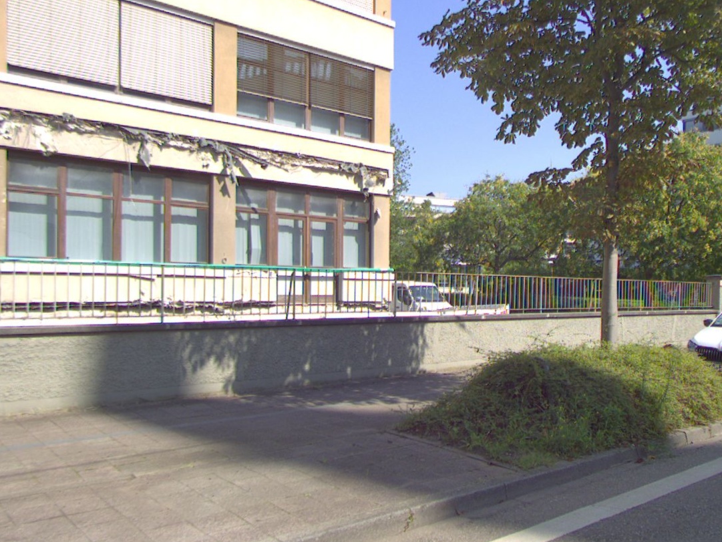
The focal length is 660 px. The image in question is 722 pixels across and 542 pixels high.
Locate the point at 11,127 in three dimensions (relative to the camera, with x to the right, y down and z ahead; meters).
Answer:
(-8.08, -3.18, 15.75)

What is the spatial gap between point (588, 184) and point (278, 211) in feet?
43.4

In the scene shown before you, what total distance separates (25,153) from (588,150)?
44.1 feet

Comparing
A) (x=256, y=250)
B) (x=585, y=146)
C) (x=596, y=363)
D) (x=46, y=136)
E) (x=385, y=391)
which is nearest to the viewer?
(x=596, y=363)

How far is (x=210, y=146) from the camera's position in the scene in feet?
61.4

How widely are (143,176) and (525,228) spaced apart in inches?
859

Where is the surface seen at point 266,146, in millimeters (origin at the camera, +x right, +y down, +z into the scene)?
(-2787, -3559, 19902)

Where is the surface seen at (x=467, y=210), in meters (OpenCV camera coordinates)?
(6.15, -3.32, 37.90)

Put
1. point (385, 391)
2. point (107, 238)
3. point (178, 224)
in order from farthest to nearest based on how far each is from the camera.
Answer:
point (178, 224)
point (107, 238)
point (385, 391)

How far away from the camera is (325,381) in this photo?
10078 mm

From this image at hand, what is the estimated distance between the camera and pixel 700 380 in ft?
25.4

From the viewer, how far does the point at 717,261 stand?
2544cm

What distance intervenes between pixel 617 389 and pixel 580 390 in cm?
47

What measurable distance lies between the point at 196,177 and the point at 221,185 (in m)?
0.71

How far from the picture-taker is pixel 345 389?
939 cm

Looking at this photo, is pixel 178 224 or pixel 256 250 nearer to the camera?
pixel 178 224

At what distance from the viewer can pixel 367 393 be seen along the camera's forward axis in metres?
9.05

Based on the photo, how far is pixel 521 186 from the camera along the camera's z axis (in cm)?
3688

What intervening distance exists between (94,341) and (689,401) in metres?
7.06

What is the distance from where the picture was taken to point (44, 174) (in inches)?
653

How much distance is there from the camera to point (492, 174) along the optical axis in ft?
125

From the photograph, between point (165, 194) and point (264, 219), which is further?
point (264, 219)

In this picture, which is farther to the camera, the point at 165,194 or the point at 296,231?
the point at 296,231
